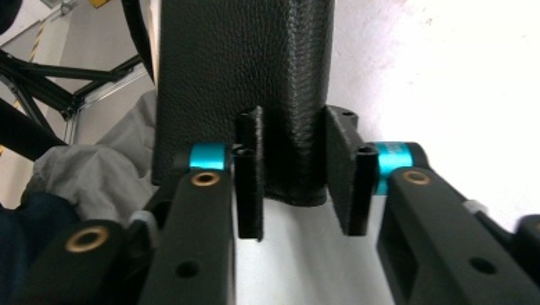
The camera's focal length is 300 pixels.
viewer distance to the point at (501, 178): 9.7 cm
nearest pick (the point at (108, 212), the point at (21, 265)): the point at (21, 265)
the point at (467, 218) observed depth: 5.8 cm
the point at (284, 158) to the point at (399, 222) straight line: 4.6 cm
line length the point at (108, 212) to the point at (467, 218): 29.3 cm
